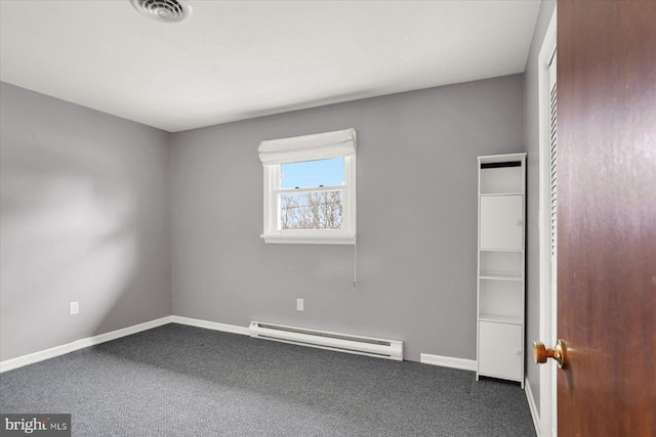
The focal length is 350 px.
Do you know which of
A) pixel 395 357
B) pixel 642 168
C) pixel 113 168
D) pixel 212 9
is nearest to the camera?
pixel 642 168

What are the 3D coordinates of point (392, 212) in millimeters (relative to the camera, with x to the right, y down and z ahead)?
(591, -57, 3191)

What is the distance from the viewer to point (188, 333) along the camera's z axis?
395 cm

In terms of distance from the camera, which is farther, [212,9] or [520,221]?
[520,221]

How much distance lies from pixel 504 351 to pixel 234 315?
9.17 feet

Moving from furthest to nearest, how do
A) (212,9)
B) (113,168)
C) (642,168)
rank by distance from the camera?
(113,168) > (212,9) > (642,168)

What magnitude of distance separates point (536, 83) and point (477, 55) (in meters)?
0.56

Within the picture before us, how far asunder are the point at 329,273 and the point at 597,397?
2965mm

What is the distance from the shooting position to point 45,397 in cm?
243

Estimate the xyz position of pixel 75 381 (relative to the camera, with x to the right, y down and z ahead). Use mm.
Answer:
(-1975, 1274, 2703)

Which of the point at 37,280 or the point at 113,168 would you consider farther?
the point at 113,168

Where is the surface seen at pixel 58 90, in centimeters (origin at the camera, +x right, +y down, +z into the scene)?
(-243, -116, 312)

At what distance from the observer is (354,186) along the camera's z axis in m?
3.37

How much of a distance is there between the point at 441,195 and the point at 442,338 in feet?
4.05

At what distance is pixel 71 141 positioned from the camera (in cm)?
342

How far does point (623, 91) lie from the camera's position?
0.48 meters

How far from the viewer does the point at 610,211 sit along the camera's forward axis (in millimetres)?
511

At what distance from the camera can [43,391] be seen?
2.52m

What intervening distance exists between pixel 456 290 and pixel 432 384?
78 cm

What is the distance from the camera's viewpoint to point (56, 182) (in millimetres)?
3305

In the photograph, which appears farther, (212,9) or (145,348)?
(145,348)

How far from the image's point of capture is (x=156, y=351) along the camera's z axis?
3354 mm

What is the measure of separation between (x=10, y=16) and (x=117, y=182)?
203 cm
